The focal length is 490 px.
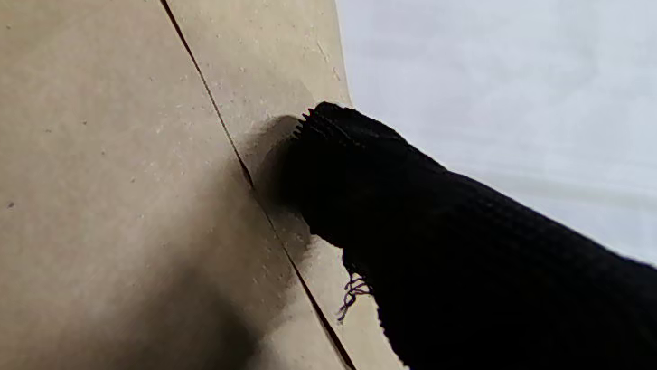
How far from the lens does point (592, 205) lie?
2.023ft

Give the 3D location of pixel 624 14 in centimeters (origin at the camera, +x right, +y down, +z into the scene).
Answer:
(34.5, -20.6, 66.5)

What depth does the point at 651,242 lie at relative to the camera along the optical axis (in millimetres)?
631

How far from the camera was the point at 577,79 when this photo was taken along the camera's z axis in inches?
24.90

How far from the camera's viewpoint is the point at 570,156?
61.6cm

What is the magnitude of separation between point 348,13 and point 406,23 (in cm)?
6.7

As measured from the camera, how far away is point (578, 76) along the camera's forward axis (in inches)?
24.93

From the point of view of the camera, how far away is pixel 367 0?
0.574 meters

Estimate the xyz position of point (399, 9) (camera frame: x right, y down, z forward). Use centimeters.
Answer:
(7.8, -20.0, 58.2)

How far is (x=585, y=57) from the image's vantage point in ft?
2.098

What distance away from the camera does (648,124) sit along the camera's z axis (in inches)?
25.62

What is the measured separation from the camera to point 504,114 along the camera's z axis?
60.0 cm

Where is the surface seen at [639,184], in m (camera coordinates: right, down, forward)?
(0.339, -0.003, 0.636)
